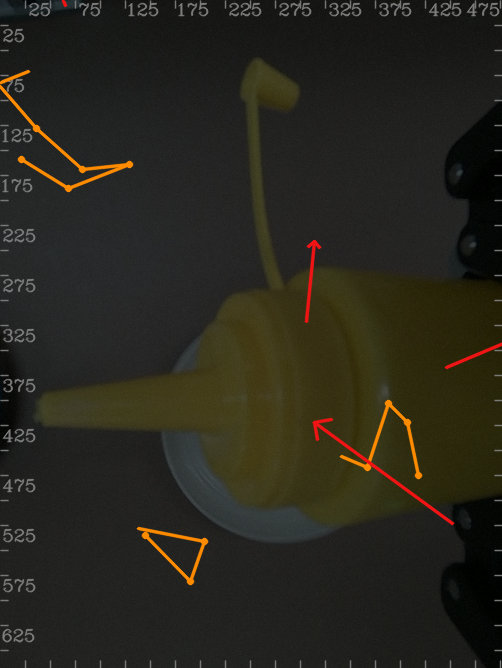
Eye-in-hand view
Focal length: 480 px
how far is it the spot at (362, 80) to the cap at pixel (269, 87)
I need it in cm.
8.4 centimetres
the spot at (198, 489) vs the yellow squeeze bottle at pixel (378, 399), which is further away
the spot at (198, 489)
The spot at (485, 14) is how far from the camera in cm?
42.2 centimetres
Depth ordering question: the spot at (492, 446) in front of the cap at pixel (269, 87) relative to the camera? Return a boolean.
true
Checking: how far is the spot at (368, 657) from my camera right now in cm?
42.9 centimetres
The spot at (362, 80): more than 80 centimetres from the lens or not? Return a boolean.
false
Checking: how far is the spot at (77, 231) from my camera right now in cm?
42.0 centimetres
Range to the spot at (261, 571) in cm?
42.6 centimetres
